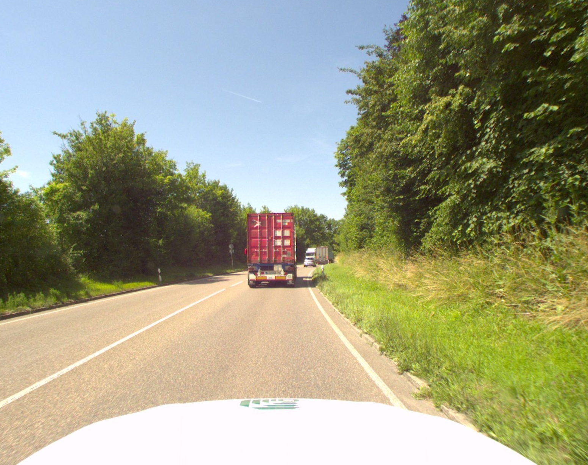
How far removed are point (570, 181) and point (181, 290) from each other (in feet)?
45.4

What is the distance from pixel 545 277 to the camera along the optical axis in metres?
6.83

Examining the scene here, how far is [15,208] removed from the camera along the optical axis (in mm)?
14874

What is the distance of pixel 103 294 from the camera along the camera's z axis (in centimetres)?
1480

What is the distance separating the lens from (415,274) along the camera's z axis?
1211cm

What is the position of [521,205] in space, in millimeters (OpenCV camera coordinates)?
(5052, -557, 8795)

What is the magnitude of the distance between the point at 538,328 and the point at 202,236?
1608 inches

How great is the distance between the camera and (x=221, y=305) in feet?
35.8

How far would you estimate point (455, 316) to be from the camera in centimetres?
799

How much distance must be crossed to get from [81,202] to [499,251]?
930 inches

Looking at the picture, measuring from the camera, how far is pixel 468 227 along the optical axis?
9.49 m

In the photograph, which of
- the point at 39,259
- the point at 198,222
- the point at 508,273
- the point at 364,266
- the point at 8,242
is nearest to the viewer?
the point at 508,273

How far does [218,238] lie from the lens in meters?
50.4

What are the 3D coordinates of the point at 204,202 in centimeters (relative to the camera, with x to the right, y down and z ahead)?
(-1243, -397, 4906)

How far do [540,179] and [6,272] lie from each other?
19064mm

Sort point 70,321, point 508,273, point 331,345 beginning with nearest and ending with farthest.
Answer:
point 331,345, point 508,273, point 70,321

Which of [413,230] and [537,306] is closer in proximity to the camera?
[537,306]

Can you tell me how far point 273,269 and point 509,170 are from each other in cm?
1155

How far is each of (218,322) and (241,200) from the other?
56.2 metres

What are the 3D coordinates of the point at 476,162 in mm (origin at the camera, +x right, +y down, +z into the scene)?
(4133, -1549, 8996)

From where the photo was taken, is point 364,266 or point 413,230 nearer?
point 413,230

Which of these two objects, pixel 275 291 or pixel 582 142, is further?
pixel 275 291

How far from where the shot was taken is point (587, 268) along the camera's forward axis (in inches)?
234
